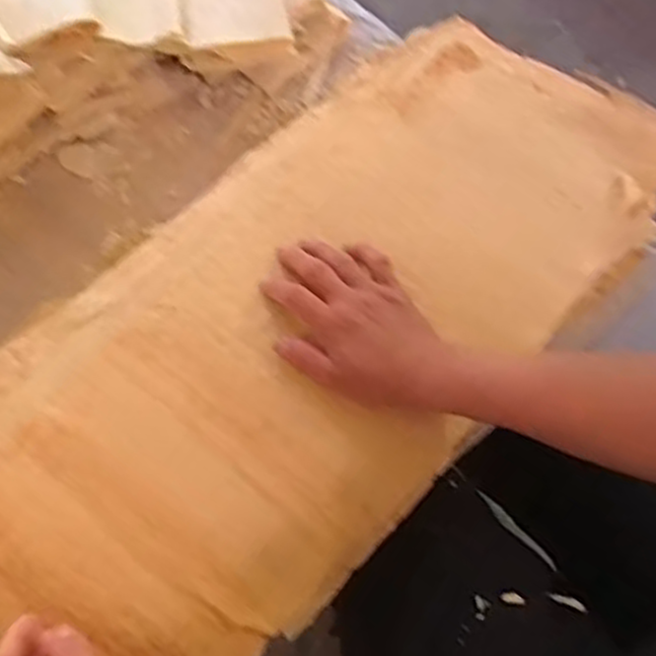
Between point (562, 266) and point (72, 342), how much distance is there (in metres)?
0.42

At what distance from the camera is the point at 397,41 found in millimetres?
830

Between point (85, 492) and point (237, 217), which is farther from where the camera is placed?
point (237, 217)

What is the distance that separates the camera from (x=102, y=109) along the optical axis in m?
0.75

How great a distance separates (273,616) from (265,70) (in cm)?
52.9

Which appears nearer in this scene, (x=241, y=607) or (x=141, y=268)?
(x=241, y=607)

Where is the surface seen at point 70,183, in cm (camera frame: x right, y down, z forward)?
(-25.9, -14.4, 74.0)

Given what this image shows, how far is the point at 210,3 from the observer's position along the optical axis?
773mm

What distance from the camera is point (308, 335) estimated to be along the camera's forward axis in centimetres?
60.2

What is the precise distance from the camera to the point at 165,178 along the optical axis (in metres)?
0.75

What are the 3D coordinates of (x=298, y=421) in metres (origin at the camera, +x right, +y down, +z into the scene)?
(-0.025, 0.073, 0.601)

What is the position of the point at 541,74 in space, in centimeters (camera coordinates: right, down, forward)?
(20.5, -24.8, 74.7)

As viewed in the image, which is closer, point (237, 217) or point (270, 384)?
point (270, 384)

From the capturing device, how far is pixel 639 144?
0.70m

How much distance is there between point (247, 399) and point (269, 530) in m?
0.10

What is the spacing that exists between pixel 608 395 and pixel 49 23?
0.57 m

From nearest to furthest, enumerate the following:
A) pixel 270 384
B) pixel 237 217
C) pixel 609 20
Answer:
pixel 270 384 < pixel 237 217 < pixel 609 20

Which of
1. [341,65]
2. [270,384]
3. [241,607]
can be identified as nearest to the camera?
[241,607]

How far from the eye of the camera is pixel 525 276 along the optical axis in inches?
26.08

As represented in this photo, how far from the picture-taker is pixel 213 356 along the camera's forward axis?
0.62 metres

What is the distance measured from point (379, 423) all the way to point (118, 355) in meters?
0.22

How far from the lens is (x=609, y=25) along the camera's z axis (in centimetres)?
155.3

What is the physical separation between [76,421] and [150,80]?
380 millimetres
